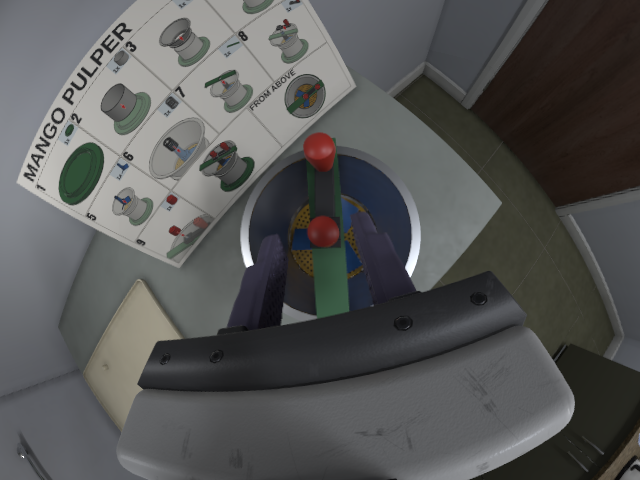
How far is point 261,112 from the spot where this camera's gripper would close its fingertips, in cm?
24.7

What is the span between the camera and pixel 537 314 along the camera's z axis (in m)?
1.05

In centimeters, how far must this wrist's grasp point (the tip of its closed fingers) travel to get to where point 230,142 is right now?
24.0

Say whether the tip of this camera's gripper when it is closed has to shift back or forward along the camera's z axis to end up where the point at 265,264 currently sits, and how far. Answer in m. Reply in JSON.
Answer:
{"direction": "back", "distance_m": 0.029}

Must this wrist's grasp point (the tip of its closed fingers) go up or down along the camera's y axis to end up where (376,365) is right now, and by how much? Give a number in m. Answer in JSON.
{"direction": "down", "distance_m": 0.028}

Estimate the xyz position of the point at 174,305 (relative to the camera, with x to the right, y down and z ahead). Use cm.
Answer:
(-25.5, 11.5, 38.9)

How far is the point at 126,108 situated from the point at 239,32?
6.27 inches

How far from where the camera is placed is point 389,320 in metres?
0.06

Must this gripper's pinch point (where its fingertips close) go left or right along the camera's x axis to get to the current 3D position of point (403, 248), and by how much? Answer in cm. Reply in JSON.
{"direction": "right", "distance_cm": 7.7}

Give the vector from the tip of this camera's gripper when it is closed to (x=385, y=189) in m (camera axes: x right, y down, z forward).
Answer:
(0.063, -0.046, 0.078)

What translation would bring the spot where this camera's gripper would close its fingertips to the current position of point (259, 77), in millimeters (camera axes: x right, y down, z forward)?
(-77, -208, 125)

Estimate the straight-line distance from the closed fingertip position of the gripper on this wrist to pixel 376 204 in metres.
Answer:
0.12

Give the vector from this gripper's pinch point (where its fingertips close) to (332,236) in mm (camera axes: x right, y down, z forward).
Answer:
(10, -1, 27)

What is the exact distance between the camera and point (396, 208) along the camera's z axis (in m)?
0.23

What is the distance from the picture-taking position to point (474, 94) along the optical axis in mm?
1013

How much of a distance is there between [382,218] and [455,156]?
204 mm

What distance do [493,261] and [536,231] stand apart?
0.36m

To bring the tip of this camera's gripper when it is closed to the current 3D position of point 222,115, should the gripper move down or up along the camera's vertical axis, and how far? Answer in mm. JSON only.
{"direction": "up", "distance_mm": 158}

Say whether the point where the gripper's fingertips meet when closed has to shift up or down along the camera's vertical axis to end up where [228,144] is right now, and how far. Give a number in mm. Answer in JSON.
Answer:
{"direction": "up", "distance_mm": 128}

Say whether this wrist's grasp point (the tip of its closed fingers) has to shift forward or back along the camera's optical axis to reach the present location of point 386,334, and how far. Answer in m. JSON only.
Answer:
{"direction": "back", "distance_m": 0.097}
